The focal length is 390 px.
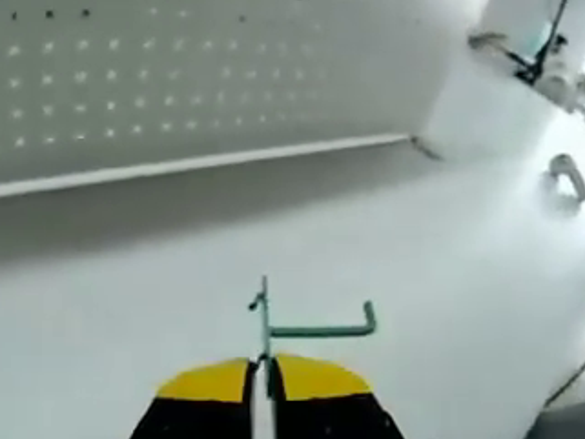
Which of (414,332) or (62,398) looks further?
(414,332)

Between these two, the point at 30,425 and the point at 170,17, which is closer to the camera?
the point at 30,425

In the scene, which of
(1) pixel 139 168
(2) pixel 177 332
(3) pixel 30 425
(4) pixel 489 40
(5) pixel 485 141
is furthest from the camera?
(4) pixel 489 40

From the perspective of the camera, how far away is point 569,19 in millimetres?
3567

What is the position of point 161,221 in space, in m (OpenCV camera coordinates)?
(-0.107, 0.003, 0.305)

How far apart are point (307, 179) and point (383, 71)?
0.17m

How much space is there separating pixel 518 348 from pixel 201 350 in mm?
288

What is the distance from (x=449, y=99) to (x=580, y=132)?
0.96 metres

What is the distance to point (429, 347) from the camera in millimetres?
291

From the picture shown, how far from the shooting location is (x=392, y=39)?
403mm

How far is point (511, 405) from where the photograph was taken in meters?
0.26

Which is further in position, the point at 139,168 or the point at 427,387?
the point at 139,168

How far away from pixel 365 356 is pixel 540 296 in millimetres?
261

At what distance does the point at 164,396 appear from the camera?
83 mm

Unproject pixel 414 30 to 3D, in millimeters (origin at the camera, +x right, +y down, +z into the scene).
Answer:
(153, -224, 413)

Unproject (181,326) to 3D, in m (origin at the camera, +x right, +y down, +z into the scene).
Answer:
(-0.072, 0.073, 0.243)

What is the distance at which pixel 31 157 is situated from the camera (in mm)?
259

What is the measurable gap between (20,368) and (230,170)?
269 mm

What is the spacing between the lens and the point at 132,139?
308mm

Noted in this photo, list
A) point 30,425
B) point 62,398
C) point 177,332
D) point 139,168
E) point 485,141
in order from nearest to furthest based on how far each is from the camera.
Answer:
point 30,425
point 62,398
point 177,332
point 139,168
point 485,141

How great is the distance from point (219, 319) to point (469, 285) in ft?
0.82

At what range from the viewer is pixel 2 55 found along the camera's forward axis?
0.19 metres

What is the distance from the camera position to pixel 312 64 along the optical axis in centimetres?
36.4
